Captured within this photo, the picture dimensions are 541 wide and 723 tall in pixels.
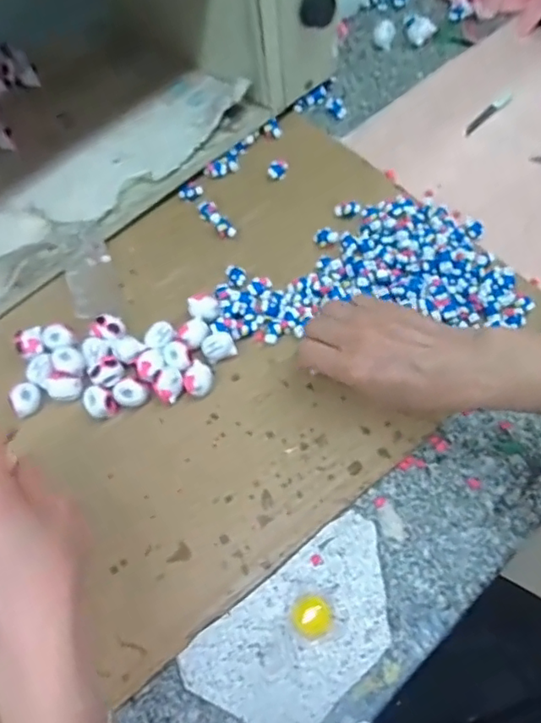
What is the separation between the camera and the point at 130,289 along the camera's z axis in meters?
0.519

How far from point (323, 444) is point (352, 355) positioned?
7.9 cm

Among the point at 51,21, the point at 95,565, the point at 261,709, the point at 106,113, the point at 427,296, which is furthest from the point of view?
the point at 51,21

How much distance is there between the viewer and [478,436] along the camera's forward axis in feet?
1.450

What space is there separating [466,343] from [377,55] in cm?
46.0

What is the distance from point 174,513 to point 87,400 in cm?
11.1

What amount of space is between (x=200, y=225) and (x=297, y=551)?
318 millimetres

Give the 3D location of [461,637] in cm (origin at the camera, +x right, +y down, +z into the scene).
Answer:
(16.5, 23.8, 47.9)

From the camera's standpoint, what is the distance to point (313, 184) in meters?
0.572

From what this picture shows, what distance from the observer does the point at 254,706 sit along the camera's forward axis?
352 millimetres

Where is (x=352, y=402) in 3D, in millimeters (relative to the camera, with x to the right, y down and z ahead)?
(65, 33, 453)

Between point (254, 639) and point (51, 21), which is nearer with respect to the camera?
point (254, 639)

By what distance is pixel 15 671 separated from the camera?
0.280 meters

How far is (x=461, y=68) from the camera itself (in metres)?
0.659

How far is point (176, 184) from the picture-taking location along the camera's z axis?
0.559 m

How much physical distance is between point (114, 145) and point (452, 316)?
0.378 meters

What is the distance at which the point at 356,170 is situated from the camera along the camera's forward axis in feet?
1.893

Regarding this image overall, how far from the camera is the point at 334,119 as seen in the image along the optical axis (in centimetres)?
63.1

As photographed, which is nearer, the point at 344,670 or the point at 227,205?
the point at 344,670

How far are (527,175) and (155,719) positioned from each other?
0.576m

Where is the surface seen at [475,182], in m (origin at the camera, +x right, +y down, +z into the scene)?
(0.201, -0.174, 0.577)

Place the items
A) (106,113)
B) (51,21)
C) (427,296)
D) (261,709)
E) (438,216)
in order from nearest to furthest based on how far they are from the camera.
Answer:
1. (261,709)
2. (427,296)
3. (438,216)
4. (106,113)
5. (51,21)

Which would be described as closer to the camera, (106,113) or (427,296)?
(427,296)
